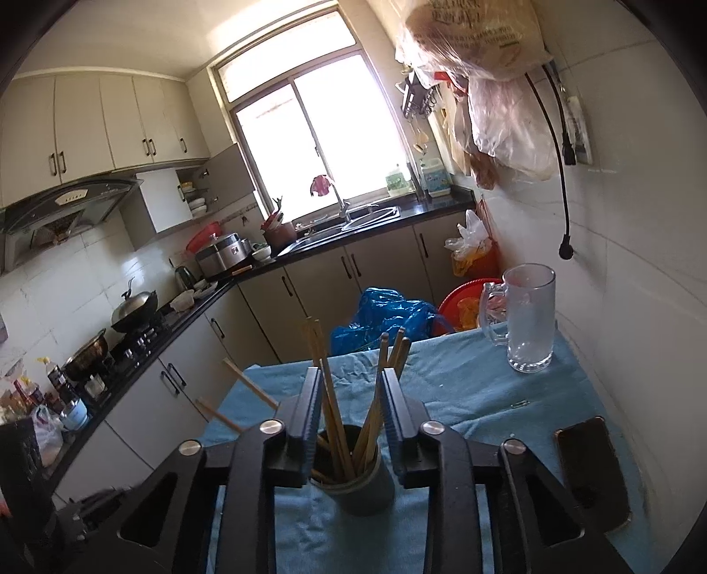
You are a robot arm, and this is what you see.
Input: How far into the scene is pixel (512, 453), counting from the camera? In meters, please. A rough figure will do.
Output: 0.06 m
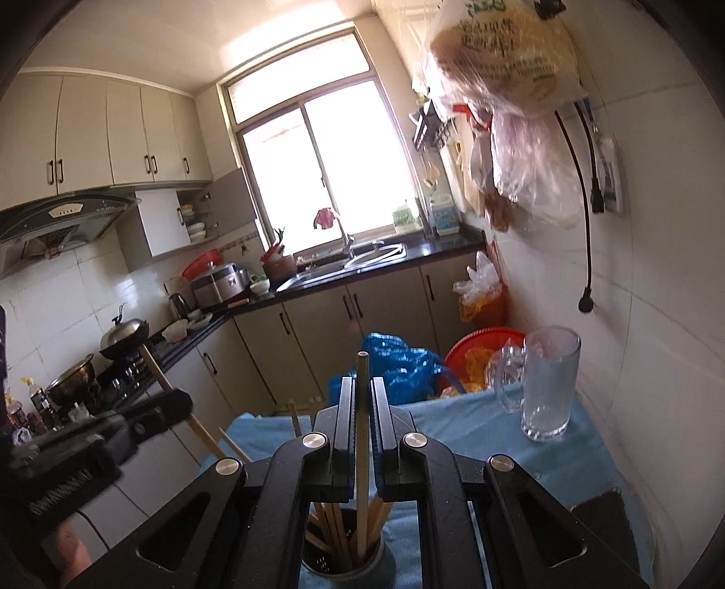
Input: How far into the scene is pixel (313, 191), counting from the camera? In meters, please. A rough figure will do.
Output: 1.83 m
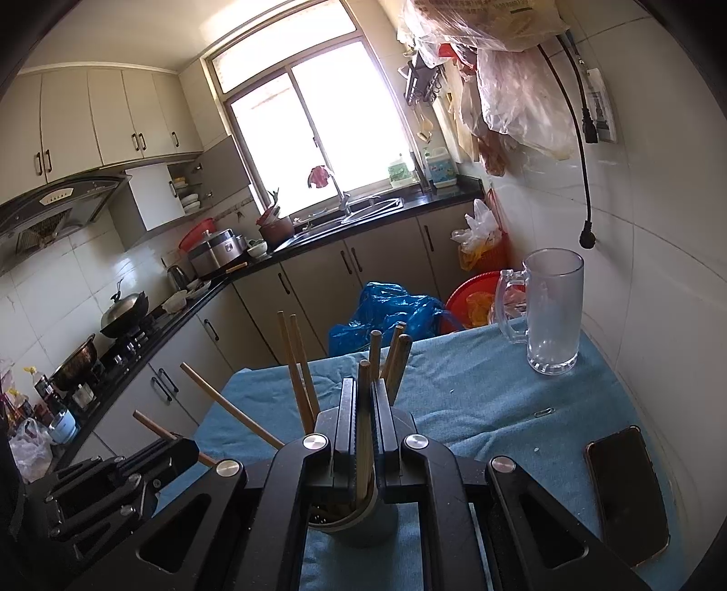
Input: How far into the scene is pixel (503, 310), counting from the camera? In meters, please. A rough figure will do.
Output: 0.34 m
